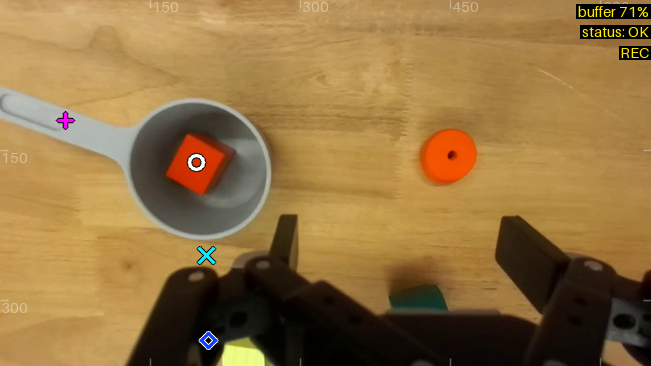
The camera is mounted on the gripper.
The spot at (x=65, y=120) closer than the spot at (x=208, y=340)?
no
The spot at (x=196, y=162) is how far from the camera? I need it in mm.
244
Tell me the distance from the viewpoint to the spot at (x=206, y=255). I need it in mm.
295
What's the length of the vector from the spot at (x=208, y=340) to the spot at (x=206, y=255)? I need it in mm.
197
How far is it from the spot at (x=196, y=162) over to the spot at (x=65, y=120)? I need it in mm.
75
